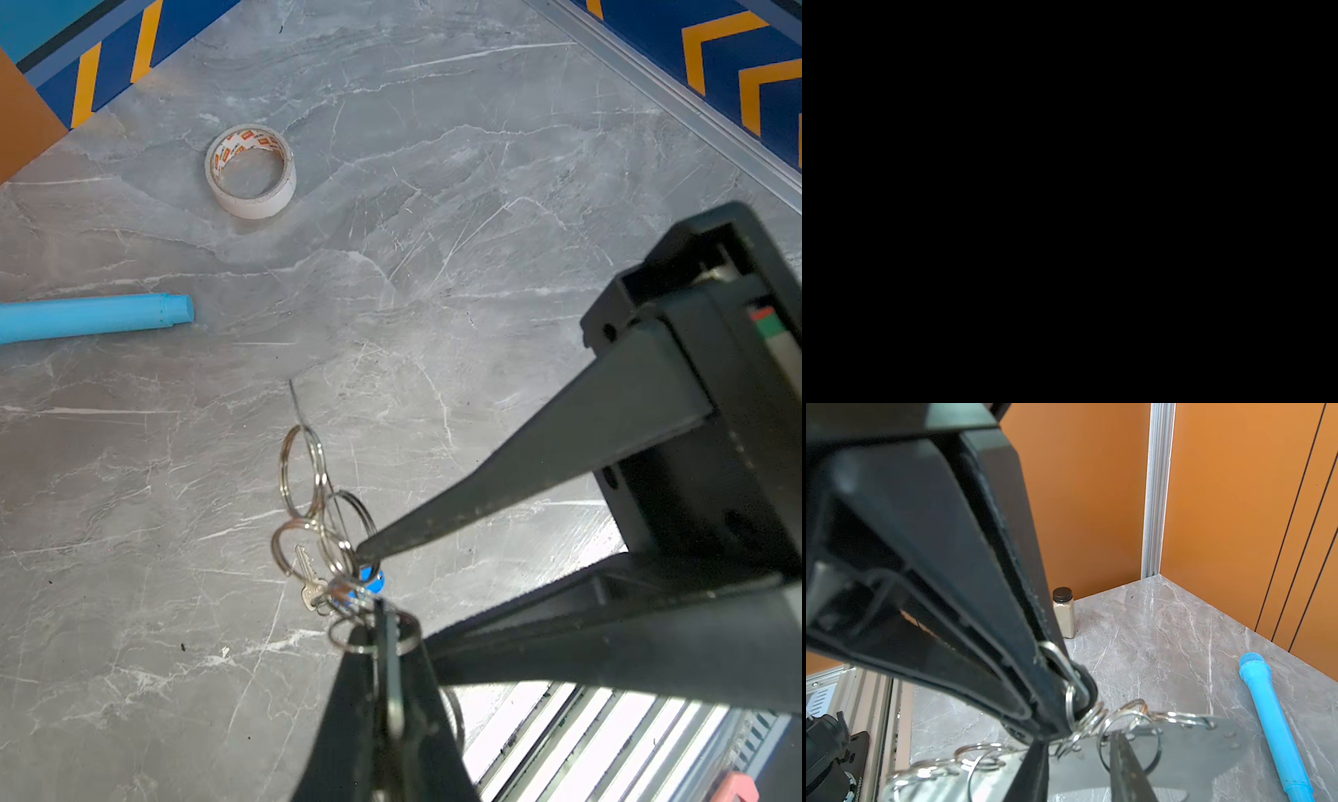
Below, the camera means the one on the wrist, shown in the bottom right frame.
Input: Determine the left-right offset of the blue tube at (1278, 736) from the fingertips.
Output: It's 0.285 m right.
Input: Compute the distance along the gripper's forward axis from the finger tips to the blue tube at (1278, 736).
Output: 0.196 m ahead.
